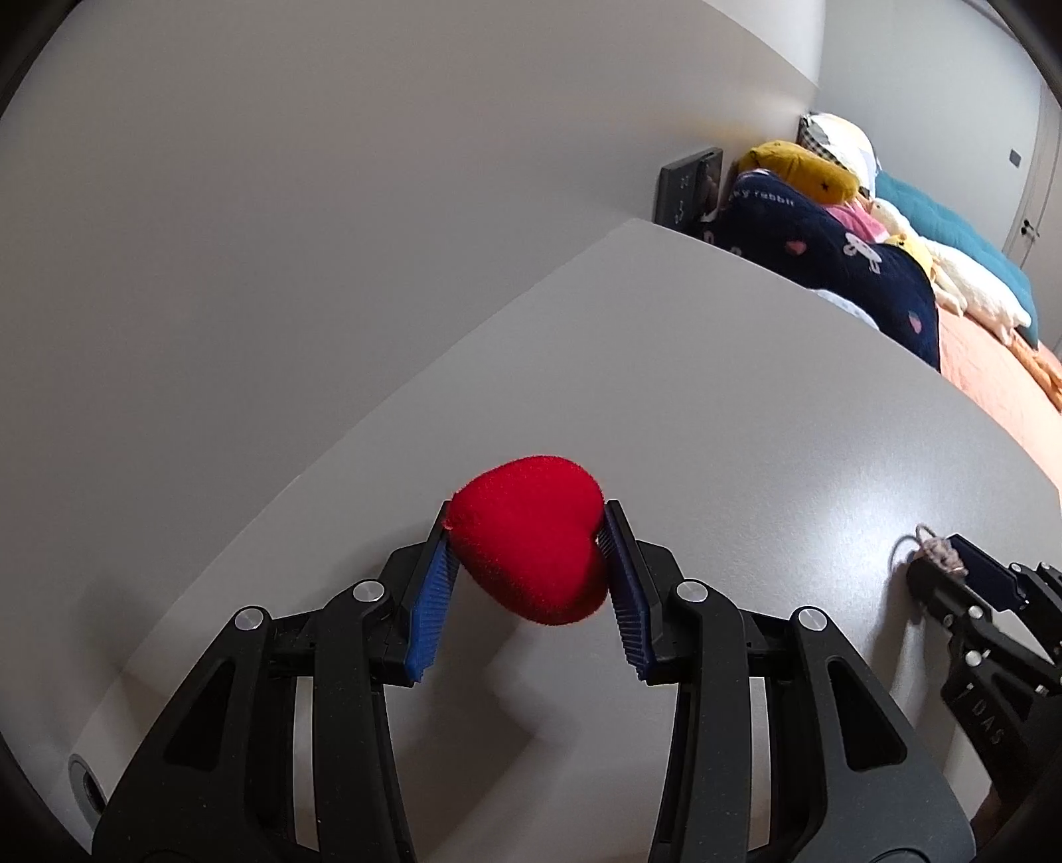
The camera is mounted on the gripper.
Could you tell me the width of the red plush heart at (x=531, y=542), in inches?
Approximately 1.5 in.
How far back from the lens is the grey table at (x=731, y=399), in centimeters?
Approximately 18.2 cm.
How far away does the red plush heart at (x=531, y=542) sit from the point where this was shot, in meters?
Approximately 0.094 m.
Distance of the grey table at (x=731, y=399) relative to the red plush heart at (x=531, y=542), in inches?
Approximately 5.3 in.
